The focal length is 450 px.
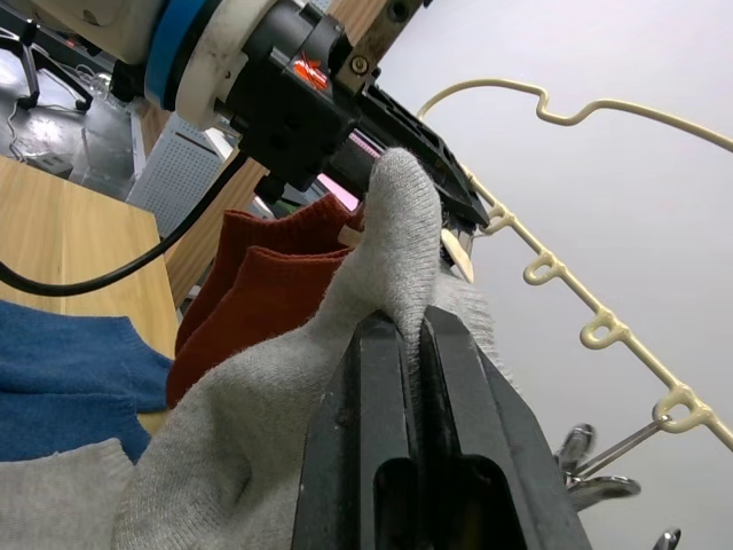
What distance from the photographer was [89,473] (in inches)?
10.34

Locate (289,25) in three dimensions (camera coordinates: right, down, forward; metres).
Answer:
(-0.025, -0.079, 0.142)

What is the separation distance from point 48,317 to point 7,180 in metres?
0.20

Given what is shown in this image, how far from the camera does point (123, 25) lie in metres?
0.14

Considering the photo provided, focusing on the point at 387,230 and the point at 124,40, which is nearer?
the point at 387,230

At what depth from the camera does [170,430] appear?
0.11 meters

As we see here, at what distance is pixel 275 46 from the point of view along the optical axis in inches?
5.57

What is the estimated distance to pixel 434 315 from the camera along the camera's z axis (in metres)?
0.09

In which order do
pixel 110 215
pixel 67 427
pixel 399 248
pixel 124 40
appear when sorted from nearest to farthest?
pixel 399 248 → pixel 124 40 → pixel 67 427 → pixel 110 215

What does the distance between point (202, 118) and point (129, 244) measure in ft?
1.27

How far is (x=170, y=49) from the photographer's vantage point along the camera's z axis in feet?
0.47

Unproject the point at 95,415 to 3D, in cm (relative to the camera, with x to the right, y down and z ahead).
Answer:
(-18.2, 9.6, 29.8)

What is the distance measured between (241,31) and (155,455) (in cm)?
12.6

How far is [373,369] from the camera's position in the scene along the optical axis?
71 millimetres

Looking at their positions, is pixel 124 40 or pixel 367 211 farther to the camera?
pixel 124 40

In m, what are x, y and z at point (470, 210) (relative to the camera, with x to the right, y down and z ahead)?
(0.039, -0.023, 0.169)

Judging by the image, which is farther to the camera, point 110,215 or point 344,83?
point 110,215

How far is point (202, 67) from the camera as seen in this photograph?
144 millimetres

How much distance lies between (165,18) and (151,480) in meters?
0.13

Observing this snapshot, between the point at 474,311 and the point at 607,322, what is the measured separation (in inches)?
3.83

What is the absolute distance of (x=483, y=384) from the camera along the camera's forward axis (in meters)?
0.07

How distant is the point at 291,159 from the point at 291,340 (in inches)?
2.92

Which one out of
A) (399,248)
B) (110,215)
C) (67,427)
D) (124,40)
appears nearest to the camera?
(399,248)
